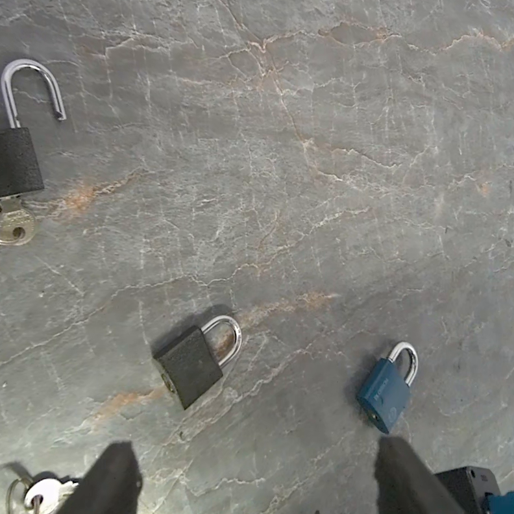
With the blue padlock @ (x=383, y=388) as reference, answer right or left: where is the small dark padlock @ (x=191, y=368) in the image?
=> left
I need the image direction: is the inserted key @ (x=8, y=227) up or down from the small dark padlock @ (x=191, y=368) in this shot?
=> up
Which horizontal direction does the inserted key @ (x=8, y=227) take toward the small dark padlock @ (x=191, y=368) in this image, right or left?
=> right
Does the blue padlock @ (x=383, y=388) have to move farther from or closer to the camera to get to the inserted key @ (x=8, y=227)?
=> closer
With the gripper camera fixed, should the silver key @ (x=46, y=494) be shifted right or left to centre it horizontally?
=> right
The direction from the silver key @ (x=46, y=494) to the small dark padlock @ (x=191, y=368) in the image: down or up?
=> up
